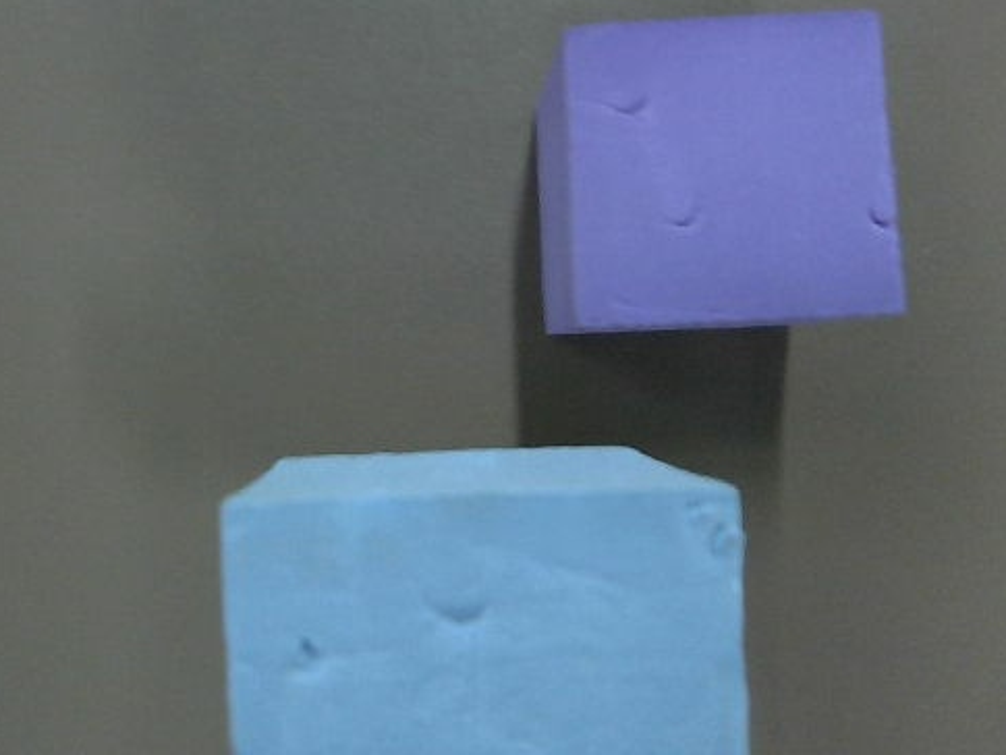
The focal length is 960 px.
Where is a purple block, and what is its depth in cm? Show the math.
Location: (714, 164)
Edges: (708, 20), (725, 324)
Span in pixels = sqrt((725 - 708)**2 + (324 - 20)**2) = 304 px
Physical span ~ 6.0 cm
Distance = focal length * physical span / span in pixels = 960 * 6.0 / 304 = 18.9 cm
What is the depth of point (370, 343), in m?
0.244
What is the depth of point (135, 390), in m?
0.247
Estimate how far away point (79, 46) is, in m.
0.258
